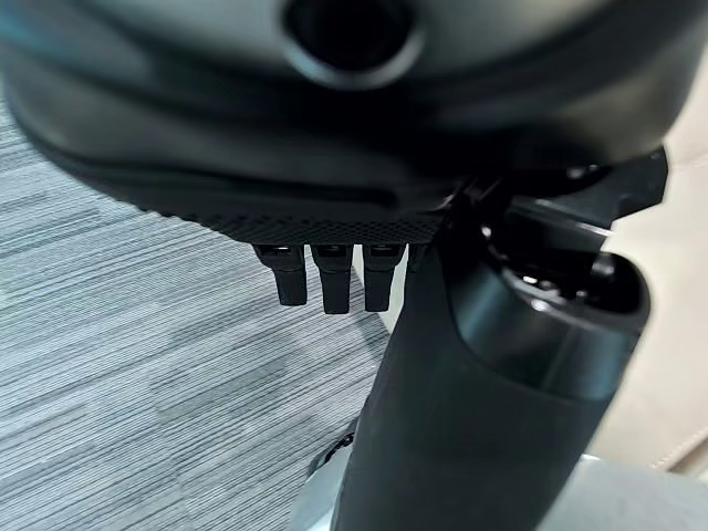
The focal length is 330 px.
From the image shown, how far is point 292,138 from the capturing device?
5.0 cm

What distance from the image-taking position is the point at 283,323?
2.135 feet

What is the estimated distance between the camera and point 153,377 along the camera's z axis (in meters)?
0.597

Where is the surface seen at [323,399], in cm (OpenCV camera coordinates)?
(-8.7, 22.7, 62.8)

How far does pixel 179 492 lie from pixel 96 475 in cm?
13.8

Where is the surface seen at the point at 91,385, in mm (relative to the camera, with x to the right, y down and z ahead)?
(-485, 186, 582)

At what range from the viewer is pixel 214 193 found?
6.0cm

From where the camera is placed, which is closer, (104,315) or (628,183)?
(628,183)

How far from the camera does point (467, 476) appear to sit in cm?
7.1

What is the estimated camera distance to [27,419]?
55.7cm

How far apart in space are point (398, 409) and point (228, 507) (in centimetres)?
65.1

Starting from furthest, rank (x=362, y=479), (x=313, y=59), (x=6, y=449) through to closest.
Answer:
(x=6, y=449) > (x=362, y=479) > (x=313, y=59)

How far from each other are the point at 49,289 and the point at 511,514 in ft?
2.684

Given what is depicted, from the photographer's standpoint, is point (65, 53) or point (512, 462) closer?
point (65, 53)

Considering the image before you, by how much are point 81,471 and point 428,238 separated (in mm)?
753

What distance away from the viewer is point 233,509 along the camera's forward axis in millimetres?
566

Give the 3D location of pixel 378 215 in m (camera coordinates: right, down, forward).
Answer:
(0.002, -0.013, 0.071)

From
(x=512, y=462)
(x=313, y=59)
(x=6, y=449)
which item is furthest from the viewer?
(x=6, y=449)

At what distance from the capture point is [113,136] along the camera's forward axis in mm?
50

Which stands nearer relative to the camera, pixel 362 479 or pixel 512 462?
pixel 512 462

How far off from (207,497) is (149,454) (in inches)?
4.81

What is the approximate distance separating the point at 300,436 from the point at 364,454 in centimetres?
57.8

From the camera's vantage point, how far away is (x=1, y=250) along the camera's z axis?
0.615 metres
